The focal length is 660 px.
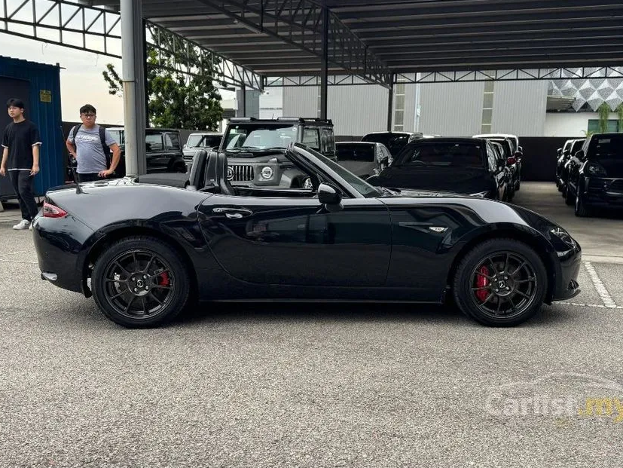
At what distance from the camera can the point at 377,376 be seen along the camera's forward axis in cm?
380

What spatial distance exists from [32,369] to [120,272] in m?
1.03

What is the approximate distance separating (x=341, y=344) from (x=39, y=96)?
32.7ft

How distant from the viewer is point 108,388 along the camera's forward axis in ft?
11.8

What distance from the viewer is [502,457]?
112 inches

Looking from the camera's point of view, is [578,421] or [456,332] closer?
[578,421]

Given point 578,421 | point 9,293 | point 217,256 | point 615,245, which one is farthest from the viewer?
point 615,245

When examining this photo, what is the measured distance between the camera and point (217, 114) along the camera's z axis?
36531mm

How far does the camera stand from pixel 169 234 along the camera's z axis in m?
4.68

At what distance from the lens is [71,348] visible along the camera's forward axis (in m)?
4.29

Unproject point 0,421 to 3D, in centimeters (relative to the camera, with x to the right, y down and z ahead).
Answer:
(-150, 90, 316)

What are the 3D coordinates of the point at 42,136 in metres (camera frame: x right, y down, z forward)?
(-5.01, -1.83, 12.25)

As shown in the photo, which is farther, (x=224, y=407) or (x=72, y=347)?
(x=72, y=347)

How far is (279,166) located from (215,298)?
20.0ft

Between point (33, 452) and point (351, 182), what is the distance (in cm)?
294

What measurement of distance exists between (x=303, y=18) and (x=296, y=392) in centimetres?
1897

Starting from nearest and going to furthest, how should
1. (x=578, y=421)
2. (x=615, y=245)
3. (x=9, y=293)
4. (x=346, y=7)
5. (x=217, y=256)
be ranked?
(x=578, y=421)
(x=217, y=256)
(x=9, y=293)
(x=615, y=245)
(x=346, y=7)

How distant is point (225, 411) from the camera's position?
329 cm

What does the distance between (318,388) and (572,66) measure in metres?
32.1

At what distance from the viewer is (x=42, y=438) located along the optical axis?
2.99 meters

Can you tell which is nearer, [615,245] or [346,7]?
[615,245]

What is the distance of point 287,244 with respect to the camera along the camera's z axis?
4692 millimetres

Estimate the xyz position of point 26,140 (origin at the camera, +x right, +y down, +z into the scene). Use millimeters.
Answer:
(-3888, -1275, 8967)
